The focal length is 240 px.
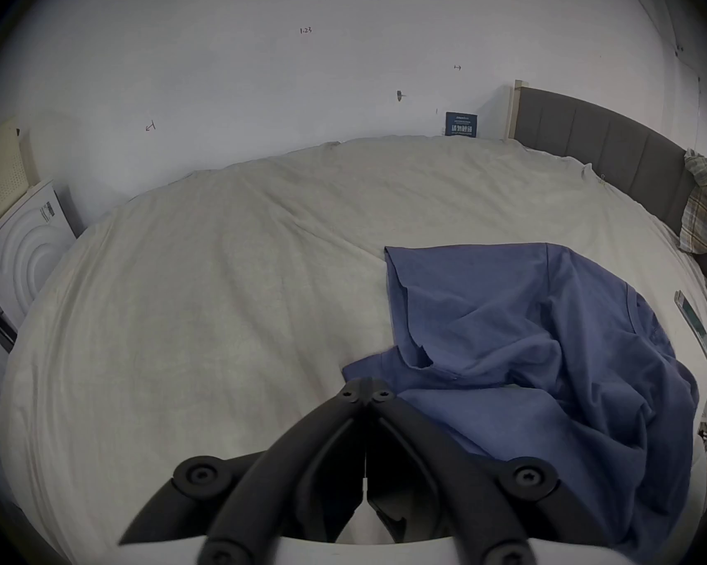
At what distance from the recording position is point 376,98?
707mm

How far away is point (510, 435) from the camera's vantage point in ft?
0.31

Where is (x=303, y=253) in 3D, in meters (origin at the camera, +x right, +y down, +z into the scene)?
(-0.058, -0.033, 0.267)

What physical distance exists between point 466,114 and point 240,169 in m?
0.95

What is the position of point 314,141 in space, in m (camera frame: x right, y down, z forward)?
(-0.151, -0.526, 0.772)

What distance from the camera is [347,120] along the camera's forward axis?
2.446ft

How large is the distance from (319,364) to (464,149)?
0.76 m

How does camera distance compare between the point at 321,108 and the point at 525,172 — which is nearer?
the point at 525,172

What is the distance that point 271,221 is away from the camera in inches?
12.97

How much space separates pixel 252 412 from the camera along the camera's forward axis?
0.14 meters

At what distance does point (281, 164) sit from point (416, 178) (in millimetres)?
364

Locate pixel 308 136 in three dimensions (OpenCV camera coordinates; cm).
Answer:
(-17.3, -53.8, 75.6)

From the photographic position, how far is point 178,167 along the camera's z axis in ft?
2.25

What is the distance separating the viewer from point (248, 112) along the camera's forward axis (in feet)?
2.10

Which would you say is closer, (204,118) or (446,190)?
(446,190)

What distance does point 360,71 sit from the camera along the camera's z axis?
62.4 centimetres

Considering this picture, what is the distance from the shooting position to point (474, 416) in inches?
4.41

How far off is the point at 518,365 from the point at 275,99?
0.95 m

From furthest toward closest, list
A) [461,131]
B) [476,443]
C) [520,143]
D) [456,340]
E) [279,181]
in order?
[461,131] → [520,143] → [279,181] → [456,340] → [476,443]

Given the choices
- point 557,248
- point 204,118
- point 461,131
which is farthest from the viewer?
point 461,131

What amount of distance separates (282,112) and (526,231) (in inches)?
32.93

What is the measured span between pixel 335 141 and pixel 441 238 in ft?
2.19

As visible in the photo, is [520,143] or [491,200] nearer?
[491,200]
